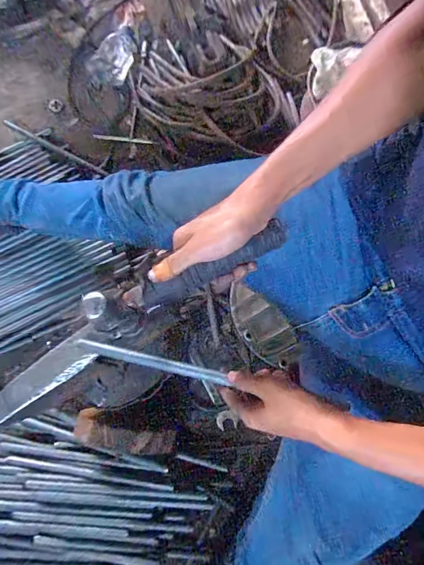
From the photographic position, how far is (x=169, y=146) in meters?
0.917

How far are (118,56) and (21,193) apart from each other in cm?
54.2

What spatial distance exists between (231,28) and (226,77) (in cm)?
30.3

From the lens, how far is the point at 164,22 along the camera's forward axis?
992mm

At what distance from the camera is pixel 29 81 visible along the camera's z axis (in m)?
1.040

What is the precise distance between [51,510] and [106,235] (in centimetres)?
52.2

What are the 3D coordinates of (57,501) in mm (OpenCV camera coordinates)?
(-288, 407, 693)

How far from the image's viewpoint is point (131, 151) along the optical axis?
955 mm

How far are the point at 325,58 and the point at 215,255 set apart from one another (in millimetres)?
736

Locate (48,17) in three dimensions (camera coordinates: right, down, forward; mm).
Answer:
(-456, -739, 1036)

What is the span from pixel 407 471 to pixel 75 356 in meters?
0.395

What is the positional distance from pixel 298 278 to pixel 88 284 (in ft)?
1.798

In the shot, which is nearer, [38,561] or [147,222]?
[147,222]

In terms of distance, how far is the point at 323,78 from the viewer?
841 millimetres

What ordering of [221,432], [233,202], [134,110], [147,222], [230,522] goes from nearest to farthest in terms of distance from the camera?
[233,202] → [147,222] → [230,522] → [221,432] → [134,110]

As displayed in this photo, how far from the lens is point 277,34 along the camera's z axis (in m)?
1.052

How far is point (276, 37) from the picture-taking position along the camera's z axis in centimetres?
104.6

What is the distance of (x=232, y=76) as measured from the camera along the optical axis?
827mm

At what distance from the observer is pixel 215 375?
17.39 inches

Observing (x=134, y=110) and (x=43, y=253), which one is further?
(x=134, y=110)

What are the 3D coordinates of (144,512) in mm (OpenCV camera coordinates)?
(-124, 422, 683)

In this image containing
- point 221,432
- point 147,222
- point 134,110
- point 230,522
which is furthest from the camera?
point 134,110
